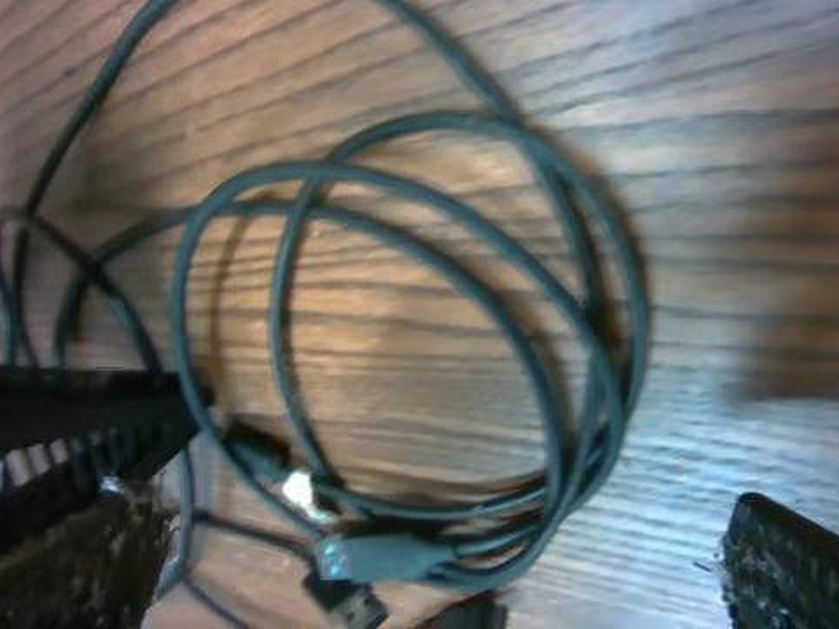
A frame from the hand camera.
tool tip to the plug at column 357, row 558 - 8.1 cm.
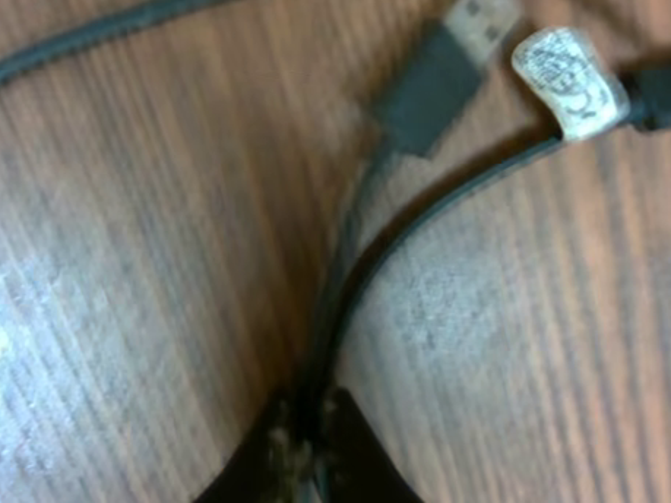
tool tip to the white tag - 7.8 cm.
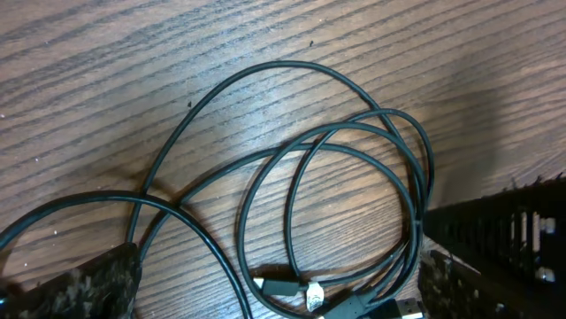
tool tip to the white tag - 9.8 cm.
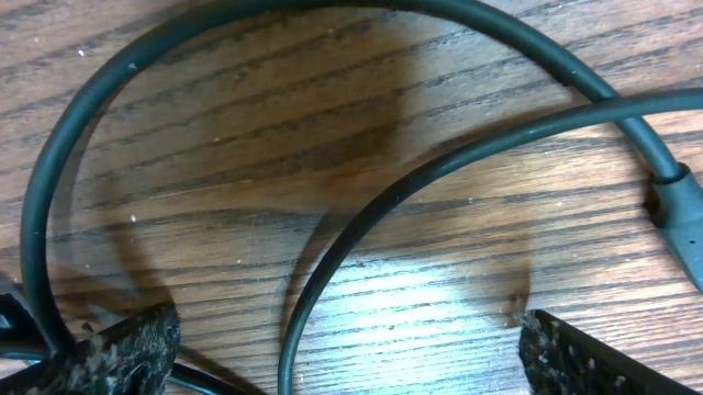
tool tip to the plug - 8.1 cm.
